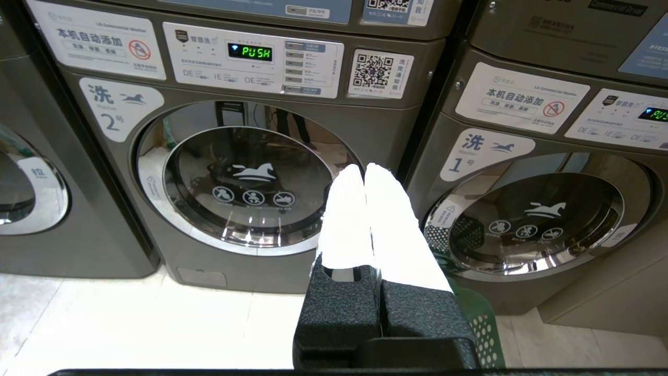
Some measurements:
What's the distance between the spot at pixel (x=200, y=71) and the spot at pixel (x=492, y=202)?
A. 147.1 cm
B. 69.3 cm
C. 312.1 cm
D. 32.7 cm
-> B
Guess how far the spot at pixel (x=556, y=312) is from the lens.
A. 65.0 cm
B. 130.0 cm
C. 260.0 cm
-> B
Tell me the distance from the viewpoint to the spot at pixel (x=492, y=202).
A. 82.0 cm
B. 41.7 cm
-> A
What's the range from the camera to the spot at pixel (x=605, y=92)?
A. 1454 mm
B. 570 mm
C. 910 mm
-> B
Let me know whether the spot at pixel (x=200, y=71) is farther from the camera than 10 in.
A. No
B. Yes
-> B
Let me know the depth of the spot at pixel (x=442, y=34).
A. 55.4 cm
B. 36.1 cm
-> A
